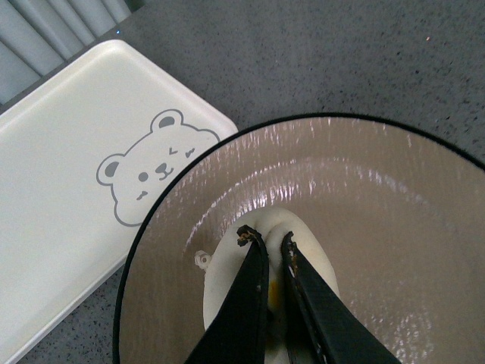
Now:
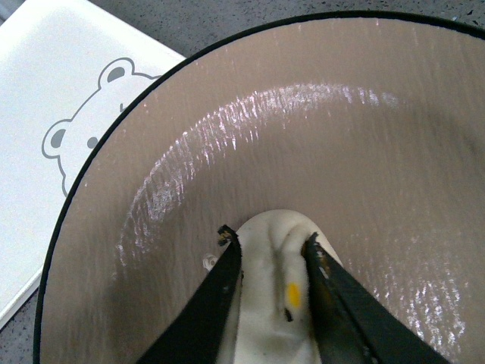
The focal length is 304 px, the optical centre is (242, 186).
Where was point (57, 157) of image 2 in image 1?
[111, 185]
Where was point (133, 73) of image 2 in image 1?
[182, 123]
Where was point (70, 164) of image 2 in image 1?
[121, 193]
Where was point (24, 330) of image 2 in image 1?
[73, 330]
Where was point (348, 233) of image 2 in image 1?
[355, 272]
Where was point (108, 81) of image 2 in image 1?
[159, 127]
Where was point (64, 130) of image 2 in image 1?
[117, 163]
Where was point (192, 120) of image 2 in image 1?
[243, 175]
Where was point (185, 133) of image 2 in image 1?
[235, 184]
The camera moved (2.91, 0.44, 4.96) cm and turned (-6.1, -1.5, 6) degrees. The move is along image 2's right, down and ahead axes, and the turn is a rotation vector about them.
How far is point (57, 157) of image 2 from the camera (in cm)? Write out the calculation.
Match in image 1: (111, 185)
Lens distortion: small
With the camera's turn undone = (111, 185) rotated by (6.1, 1.5, -6) degrees = (119, 166)
Parallax in x = 119 - 57 = 62 px
Pixels from centre = 119 - 242 = -123 px
Depth = (focal length * move right - pixels from centre * move ahead) / parallax = (304 * 2.91 - (-123) * 4.96) / 62 = (884.64 - (-610.08)) / 62 = 1494.72 / 62 = 24.1 cm
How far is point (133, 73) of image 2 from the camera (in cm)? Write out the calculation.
Match in image 1: (182, 123)
Lens distortion: small
With the camera's turn undone = (182, 123) rotated by (6.1, 1.5, -6) degrees = (181, 95)
Parallax in x = 181 - 133 = 48 px
Pixels from centre = 181 - 242 = -61 px
Depth = (focal length * move right - pixels from centre * move ahead) / parallax = (304 * 2.91 - (-61) * 4.96) / 48 = (884.64 - (-302.56)) / 48 = 1187.2 / 48 = 24.7 cm
